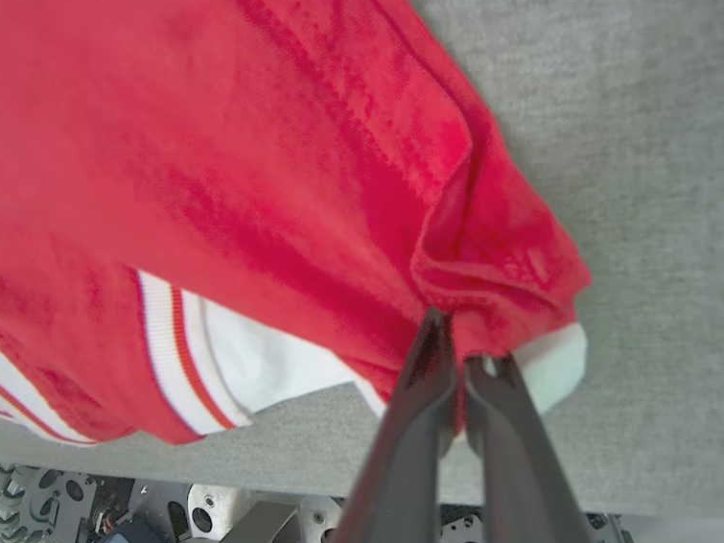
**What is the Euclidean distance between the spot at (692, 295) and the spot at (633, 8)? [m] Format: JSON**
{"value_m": 0.06}

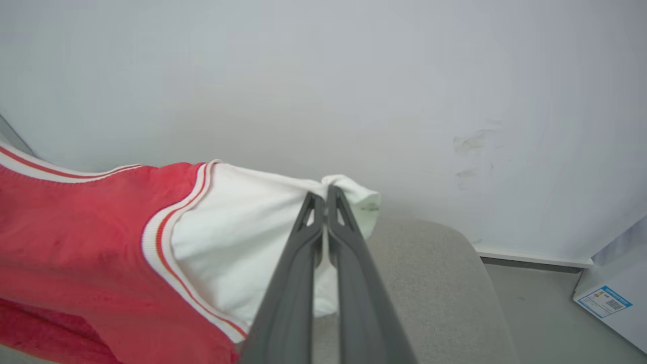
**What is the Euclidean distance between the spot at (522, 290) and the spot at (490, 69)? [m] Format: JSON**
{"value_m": 0.70}

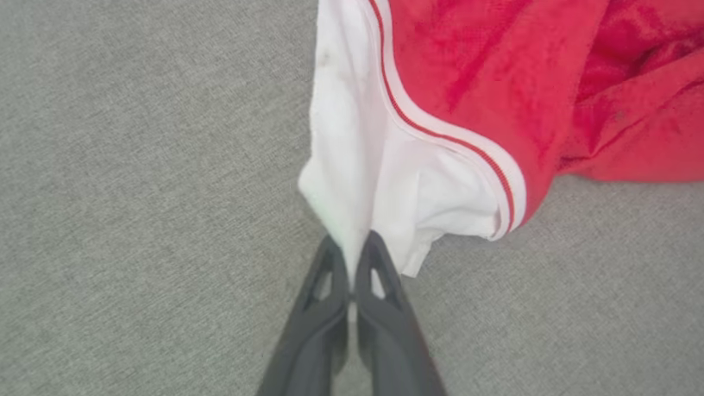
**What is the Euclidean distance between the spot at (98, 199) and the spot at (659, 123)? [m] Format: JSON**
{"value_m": 0.27}

